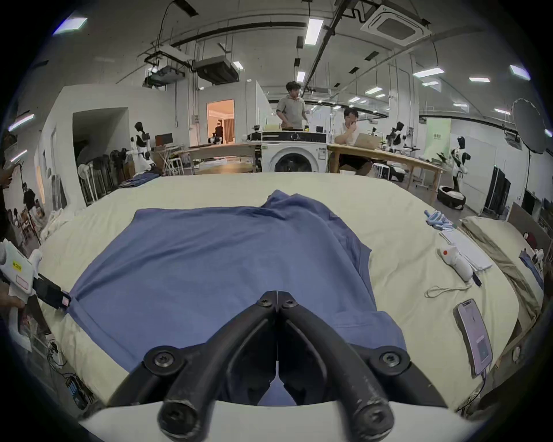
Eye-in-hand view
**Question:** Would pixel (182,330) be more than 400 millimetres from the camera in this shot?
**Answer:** no

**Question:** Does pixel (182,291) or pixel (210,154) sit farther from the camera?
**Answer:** pixel (210,154)

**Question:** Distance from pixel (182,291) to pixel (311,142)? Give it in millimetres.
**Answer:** 1413

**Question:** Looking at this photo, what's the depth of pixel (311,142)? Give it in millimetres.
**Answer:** 1297

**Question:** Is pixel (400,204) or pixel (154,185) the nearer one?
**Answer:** pixel (400,204)

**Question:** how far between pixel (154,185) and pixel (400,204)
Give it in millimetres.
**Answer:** 1315

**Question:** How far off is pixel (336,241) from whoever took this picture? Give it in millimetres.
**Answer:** 309

